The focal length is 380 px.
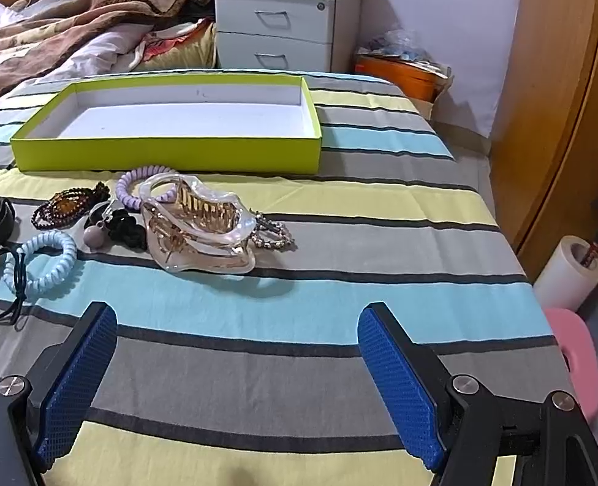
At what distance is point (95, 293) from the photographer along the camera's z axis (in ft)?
0.64

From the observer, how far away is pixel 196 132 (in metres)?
0.34

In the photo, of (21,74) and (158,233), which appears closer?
(158,233)

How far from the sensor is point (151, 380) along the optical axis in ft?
0.54

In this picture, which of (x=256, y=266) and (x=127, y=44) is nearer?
(x=256, y=266)

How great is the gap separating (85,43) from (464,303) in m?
0.99

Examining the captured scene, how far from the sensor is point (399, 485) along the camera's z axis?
13.8 cm

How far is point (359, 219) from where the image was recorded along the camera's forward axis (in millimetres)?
269

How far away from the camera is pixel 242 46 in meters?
1.07

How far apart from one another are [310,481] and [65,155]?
0.30 meters

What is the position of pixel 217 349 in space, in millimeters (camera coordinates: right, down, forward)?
(-40, 55, 183)

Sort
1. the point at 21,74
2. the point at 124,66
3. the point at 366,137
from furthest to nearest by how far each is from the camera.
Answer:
the point at 124,66, the point at 21,74, the point at 366,137

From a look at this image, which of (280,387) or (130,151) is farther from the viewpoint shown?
(130,151)

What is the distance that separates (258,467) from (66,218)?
8.38 inches

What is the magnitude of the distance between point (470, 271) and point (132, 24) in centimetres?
109.6

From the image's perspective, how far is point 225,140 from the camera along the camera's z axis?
0.27m

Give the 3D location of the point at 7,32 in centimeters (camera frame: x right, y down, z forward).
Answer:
(-113.0, -83.2, 98.7)

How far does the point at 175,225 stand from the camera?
20.0 cm

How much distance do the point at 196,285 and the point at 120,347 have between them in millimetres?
58

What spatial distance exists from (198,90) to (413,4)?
1.22m

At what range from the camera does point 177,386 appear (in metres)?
0.16

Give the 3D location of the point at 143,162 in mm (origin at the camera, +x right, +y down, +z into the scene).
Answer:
(-125, -65, 282)

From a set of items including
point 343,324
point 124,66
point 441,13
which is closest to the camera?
point 343,324
